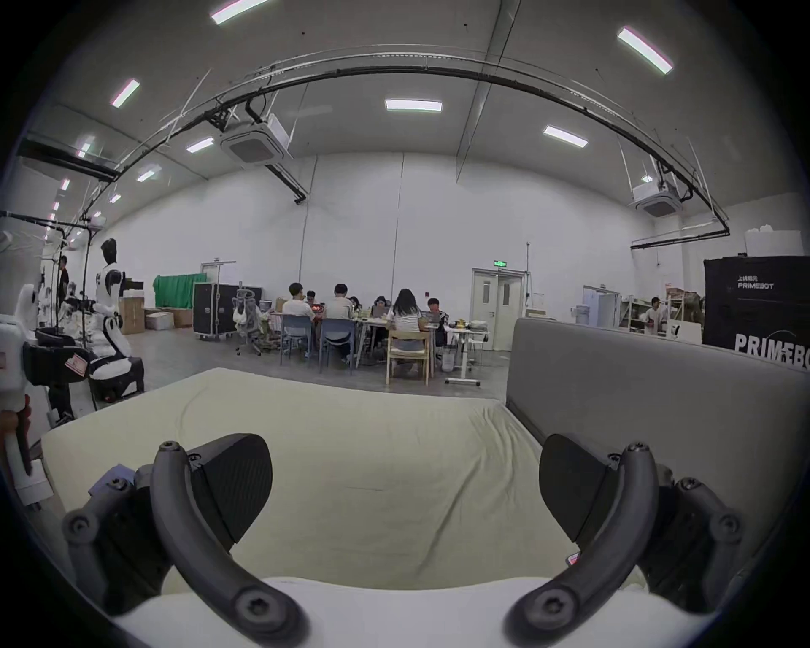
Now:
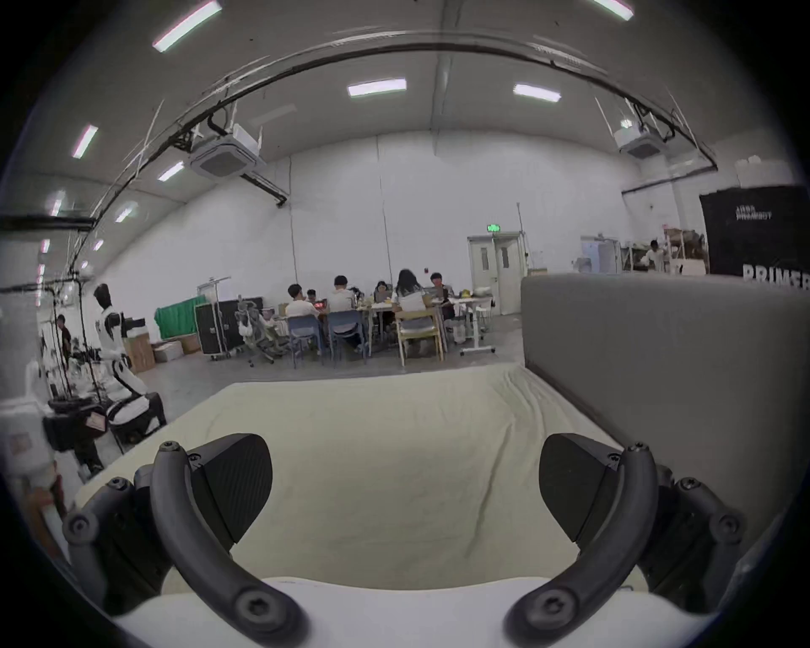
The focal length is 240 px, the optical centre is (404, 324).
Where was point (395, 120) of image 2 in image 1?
[425, 142]
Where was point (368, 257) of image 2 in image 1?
[373, 271]
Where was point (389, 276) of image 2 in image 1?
[389, 293]
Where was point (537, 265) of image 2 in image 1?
[536, 307]
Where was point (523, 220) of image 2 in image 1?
[530, 260]
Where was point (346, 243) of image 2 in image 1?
[354, 252]
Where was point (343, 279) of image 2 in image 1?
[344, 287]
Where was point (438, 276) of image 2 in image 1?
[436, 302]
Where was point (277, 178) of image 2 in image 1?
[301, 175]
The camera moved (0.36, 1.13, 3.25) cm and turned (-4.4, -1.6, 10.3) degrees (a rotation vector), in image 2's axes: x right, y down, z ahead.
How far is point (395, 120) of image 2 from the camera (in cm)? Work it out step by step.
Same point in image 1: (425, 142)
Lens distortion: too large to triangulate
Estimated depth ≈ 479.0 cm
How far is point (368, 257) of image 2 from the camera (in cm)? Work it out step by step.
Same point in image 1: (373, 271)
Lens distortion: small
Without the rotation = (373, 271) rotated by (4.4, 1.6, -10.3) degrees = (368, 258)
Disparity in y = 258 − 257 = 1 px, too small to triangulate
Estimated depth ≈ 595.0 cm
